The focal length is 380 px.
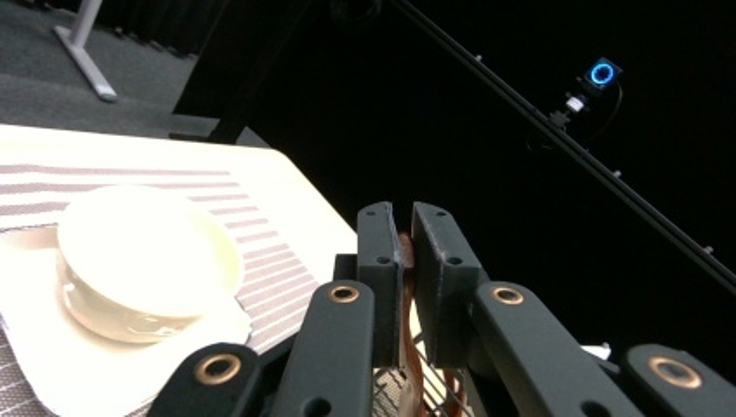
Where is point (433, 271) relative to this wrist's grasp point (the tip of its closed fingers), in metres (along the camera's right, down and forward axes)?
(0.005, 0.006, -0.031)

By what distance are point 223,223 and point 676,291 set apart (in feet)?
4.33

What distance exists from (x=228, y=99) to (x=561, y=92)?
52.15 inches

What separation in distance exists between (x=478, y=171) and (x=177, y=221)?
47.23 inches

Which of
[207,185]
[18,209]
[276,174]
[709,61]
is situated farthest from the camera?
[709,61]

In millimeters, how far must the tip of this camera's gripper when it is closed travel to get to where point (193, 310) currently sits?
192

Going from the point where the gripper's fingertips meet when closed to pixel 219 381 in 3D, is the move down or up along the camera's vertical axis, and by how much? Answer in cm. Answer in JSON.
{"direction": "down", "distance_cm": 1.7}

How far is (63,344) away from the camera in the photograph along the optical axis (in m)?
0.24

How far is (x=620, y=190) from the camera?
1096mm

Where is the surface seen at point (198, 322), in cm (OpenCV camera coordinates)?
(-14.3, 9.6, 31.8)

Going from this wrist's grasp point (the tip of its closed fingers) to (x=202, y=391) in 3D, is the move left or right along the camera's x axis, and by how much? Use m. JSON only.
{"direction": "left", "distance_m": 0.032}

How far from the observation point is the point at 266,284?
410mm

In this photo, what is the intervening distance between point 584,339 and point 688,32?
3.175ft

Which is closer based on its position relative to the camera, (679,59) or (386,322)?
(386,322)

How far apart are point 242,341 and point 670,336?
4.473 feet

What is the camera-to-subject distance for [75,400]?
0.23 m

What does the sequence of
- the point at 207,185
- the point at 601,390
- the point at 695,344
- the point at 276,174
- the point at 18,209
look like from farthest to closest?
the point at 695,344 → the point at 276,174 → the point at 207,185 → the point at 18,209 → the point at 601,390

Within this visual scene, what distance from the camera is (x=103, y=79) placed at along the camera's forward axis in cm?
167.3

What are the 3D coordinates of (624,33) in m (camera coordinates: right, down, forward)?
(0.742, -0.507, 1.082)

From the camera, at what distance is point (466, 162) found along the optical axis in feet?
4.53

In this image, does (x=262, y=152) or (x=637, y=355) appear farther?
(x=262, y=152)

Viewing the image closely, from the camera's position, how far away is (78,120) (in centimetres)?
143.6

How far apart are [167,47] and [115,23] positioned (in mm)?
316

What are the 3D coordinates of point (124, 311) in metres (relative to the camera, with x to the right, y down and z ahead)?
(-0.145, 0.061, 0.222)

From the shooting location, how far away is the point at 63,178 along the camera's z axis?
1.115ft

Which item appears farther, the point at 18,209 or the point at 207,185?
the point at 207,185

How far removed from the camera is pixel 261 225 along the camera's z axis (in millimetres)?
482
